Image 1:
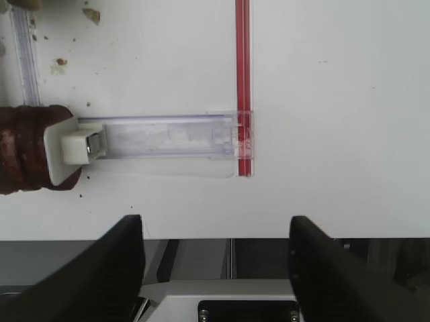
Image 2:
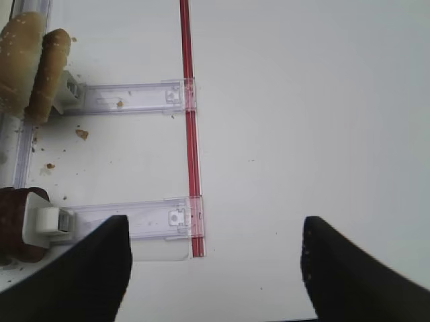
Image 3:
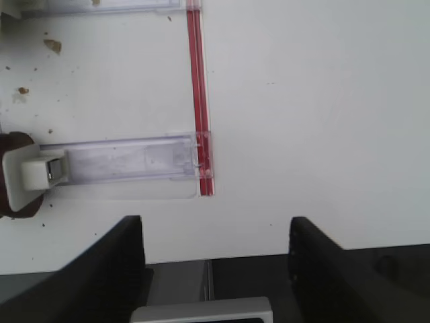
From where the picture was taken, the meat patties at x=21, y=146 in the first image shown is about 21cm away.
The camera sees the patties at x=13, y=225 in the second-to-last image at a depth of 25cm.
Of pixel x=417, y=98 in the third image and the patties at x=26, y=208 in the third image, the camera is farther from pixel x=417, y=98 in the third image.
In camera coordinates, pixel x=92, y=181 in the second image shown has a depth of 32cm.
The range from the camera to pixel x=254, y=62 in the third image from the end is 25cm.
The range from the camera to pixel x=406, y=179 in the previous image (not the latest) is 33cm.
